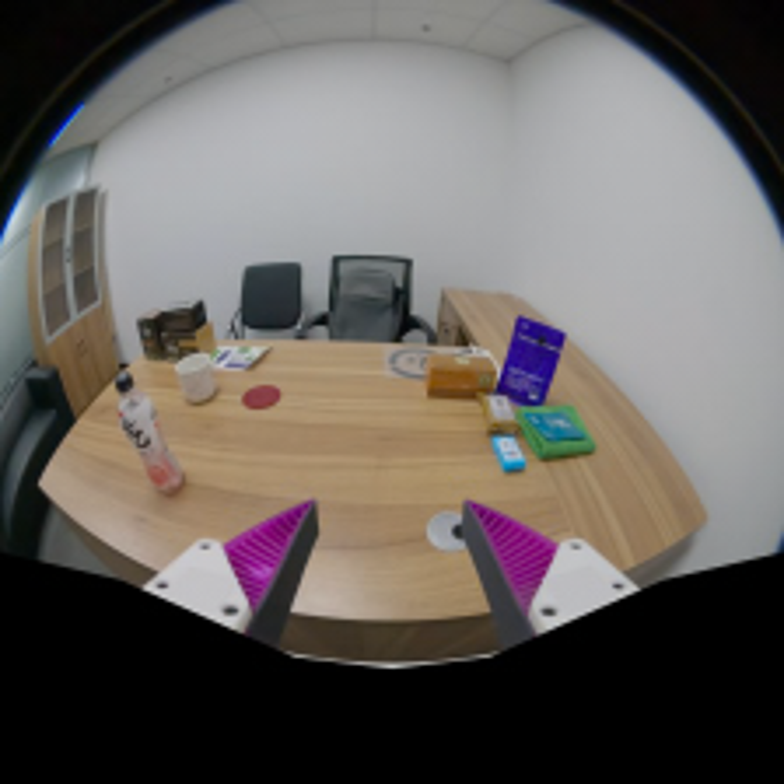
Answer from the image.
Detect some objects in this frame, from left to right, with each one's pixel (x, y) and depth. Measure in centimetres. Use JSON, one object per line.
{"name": "clear plastic bottle", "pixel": [141, 428], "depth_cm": 31.4}
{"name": "white mug", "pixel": [197, 383], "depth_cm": 56.3}
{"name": "red round coaster", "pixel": [260, 397], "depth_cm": 63.1}
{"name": "black office chair", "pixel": [271, 295], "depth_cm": 160.1}
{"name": "black office chair", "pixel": [369, 295], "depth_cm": 140.0}
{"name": "orange box", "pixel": [446, 376], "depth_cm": 64.8}
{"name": "brown snack package", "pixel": [498, 411], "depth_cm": 59.2}
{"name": "small blue box", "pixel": [509, 456], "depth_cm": 49.9}
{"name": "purple box", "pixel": [533, 355], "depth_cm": 62.6}
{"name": "green packet", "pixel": [565, 449], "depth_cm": 51.3}

